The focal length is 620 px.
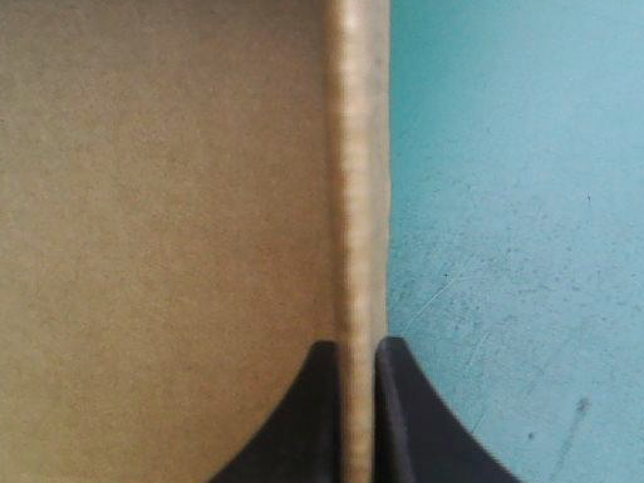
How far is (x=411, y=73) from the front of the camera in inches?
19.93

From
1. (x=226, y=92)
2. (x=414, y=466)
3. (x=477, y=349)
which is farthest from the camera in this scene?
(x=477, y=349)

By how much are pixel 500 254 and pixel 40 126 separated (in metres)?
0.335

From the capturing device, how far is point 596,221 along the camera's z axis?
0.433 m

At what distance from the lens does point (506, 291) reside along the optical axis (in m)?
0.425

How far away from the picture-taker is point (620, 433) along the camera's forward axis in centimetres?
38.0

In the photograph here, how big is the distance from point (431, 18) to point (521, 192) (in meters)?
0.180

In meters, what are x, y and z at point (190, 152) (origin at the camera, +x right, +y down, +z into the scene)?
(-0.036, -0.024, 0.169)

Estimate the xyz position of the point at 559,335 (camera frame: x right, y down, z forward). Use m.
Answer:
(0.157, 0.062, 0.408)

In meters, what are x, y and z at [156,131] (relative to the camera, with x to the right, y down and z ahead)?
(-0.044, -0.030, 0.169)

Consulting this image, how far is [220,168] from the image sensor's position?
0.169 metres

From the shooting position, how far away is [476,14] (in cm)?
51.8

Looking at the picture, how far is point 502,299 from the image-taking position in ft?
1.389

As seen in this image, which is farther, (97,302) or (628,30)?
(628,30)

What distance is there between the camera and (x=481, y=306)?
1.392 feet

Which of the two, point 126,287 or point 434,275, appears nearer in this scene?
point 126,287

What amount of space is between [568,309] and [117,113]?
1.111 ft

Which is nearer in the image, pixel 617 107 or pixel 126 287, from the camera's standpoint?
pixel 126 287

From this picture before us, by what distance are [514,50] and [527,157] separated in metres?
0.100

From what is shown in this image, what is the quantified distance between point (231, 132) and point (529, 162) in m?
0.344

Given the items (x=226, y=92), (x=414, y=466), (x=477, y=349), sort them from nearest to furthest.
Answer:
(x=414, y=466) < (x=226, y=92) < (x=477, y=349)

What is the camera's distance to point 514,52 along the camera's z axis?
0.497m

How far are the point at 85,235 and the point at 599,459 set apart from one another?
0.336 m
